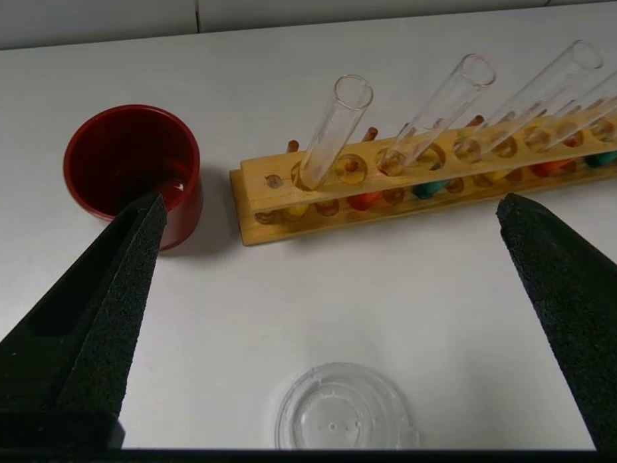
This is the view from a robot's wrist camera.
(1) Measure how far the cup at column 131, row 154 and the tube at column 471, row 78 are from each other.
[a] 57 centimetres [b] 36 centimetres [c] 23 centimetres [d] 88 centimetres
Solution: c
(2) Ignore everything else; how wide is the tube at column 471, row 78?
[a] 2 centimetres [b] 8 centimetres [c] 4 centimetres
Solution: a
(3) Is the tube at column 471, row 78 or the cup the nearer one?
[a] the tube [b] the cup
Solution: a
